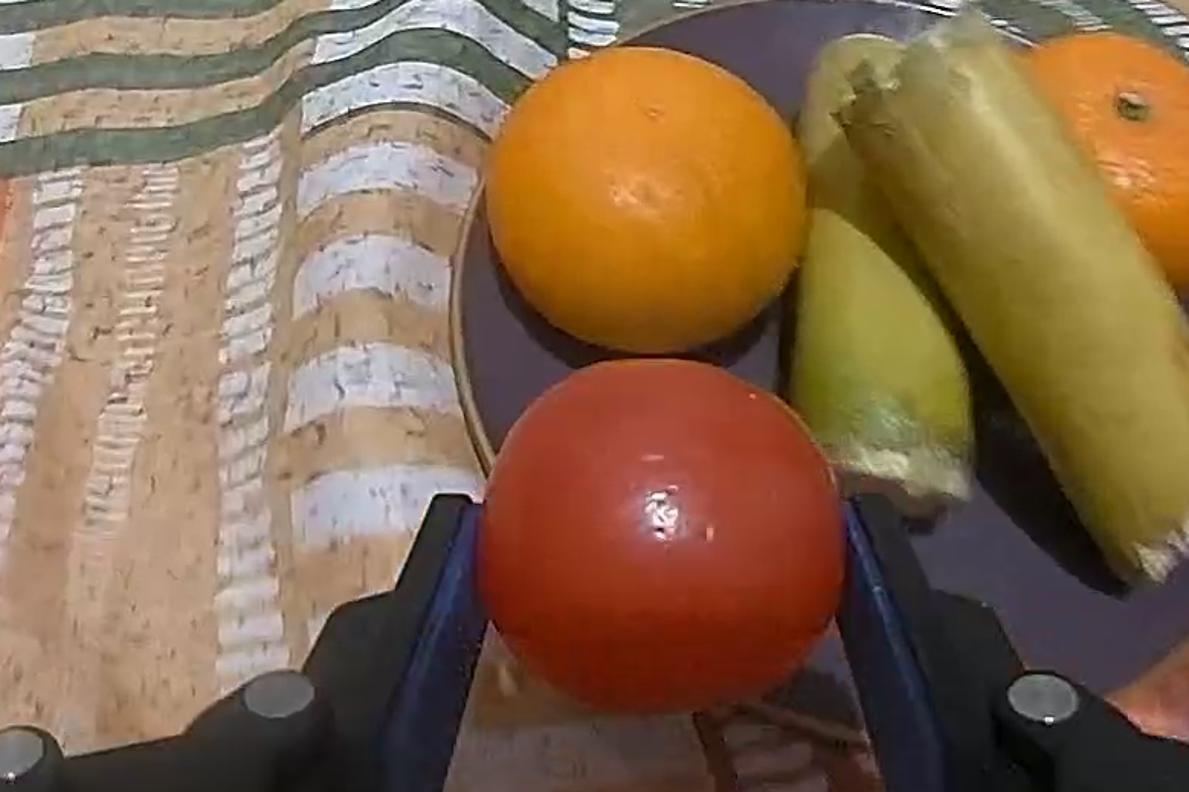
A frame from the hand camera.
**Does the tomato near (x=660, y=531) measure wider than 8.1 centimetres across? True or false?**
false

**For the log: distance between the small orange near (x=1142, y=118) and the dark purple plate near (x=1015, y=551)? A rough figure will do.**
~9 centimetres

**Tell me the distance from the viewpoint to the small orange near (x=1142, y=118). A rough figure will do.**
~18 centimetres

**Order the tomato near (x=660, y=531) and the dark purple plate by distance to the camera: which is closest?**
the tomato

